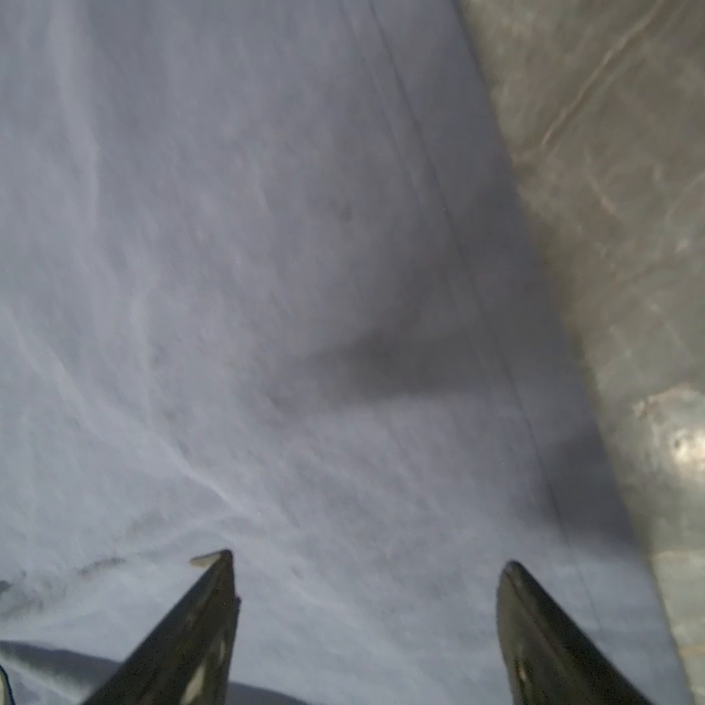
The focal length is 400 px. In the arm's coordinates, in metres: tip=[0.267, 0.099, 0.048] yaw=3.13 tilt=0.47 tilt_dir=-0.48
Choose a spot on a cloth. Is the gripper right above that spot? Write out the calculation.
Cloth: pixel (195, 326)
Going straight down, the gripper lands at: (415, 487)
Offset right in the image ~ -0.081 m
Offset up in the image ~ 0.045 m
Image right, in the arm's axes = (cos(yaw), sin(yaw)) = (cos(3.13), sin(3.13)) = (-1.000, 0.012)
Image up, in the arm's axes = (-sin(yaw), cos(yaw)) = (-0.012, -1.000)
Move = offset right * image right + offset up * image up = -0.081 * (-1.000, 0.012) + 0.045 * (-0.012, -1.000) = (0.080, -0.046) m
Target = tip + move = (0.267, 0.099) + (0.080, -0.046) = (0.347, 0.053) m
Length of the move = sqrt(0.080**2 + (-0.046)**2) = 0.092 m
Lined up (within 0.02 m)? 0.092 >= 0.02, so no
